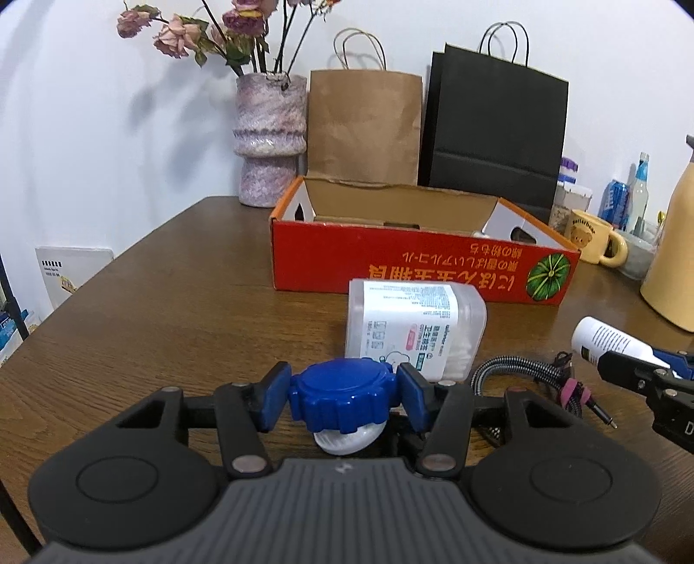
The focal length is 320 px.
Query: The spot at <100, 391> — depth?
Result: Roughly 6.8 in.
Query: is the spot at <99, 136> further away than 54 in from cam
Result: No.
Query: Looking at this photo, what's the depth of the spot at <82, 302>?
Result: Roughly 10.2 in.
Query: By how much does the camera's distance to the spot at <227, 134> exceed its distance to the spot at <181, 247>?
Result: Roughly 8.3 in.
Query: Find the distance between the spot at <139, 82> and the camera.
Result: Roughly 20.7 in.
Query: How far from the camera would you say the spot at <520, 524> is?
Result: Roughly 1.5 in.
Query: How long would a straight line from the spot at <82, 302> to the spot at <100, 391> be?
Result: Roughly 5.9 in.
